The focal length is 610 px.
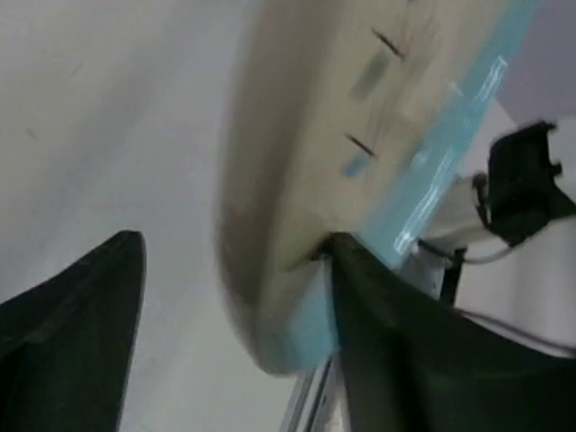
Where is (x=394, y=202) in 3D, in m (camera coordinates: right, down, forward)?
(0.030, -0.004, 0.175)

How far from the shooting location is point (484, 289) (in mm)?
691

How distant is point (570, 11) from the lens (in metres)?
0.718

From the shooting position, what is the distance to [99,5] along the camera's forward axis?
0.431 m

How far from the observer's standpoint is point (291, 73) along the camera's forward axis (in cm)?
12.0

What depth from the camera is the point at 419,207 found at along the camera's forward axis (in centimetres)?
19.0

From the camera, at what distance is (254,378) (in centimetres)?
44.5

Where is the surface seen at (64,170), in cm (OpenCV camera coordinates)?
(-14.4, -2.9, 38.0)

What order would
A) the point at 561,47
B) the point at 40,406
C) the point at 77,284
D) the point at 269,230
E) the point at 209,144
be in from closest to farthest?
the point at 40,406 < the point at 77,284 < the point at 269,230 < the point at 209,144 < the point at 561,47

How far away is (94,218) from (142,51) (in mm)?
143

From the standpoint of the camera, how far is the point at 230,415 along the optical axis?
1.389 ft

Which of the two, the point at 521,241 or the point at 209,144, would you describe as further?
the point at 521,241

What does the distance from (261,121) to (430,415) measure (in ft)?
0.256

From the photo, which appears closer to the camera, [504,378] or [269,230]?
[504,378]

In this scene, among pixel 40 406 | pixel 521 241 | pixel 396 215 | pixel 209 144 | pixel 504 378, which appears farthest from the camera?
pixel 521 241

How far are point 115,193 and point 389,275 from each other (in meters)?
0.322

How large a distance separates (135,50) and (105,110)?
61 millimetres

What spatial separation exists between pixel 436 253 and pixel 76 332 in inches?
21.77

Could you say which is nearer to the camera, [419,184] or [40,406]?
[40,406]

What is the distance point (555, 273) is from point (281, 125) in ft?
2.633

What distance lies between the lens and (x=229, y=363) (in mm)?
433

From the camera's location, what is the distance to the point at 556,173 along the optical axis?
19.80 inches

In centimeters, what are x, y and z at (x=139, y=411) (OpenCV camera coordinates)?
(-9.2, 12.1, 37.6)
